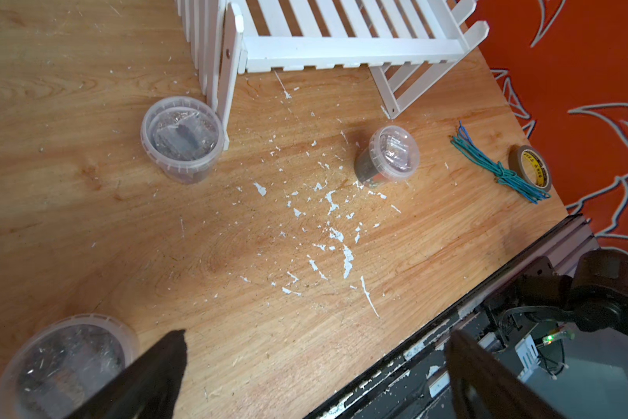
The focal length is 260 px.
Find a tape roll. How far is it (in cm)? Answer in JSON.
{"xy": [528, 164], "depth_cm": 54.7}
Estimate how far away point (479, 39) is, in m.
0.310
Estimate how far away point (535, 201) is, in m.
0.514
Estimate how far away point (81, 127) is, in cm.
26.6
